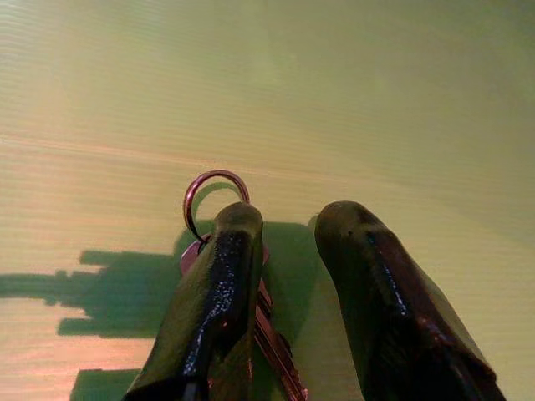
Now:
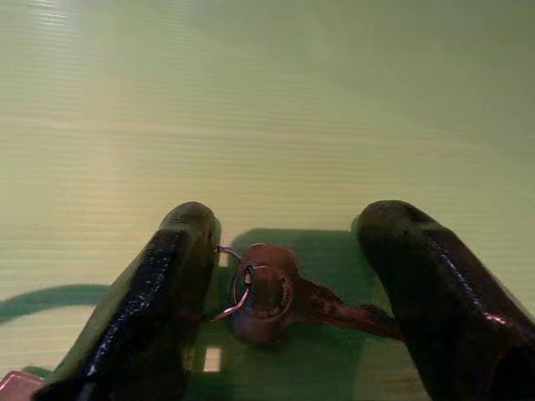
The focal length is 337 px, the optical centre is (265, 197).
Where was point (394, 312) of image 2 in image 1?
on the gripper
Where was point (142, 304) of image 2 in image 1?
on the gripper
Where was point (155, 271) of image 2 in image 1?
on the gripper
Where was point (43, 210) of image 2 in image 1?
out of view
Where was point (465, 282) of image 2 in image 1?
on the gripper
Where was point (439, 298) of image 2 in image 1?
on the gripper
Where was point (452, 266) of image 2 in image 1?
on the gripper
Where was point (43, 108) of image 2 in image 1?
out of view
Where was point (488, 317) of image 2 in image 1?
on the gripper
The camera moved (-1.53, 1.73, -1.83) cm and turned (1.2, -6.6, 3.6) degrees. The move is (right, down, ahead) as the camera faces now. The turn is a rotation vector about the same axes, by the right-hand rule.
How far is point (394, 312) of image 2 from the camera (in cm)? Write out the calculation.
In image 1: it moves with the camera, so can't triangulate
Estimated depth ≈ 9.0 cm
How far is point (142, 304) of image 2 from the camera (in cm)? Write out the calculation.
In image 1: it moves with the camera, so can't triangulate
Estimated depth ≈ 6.0 cm
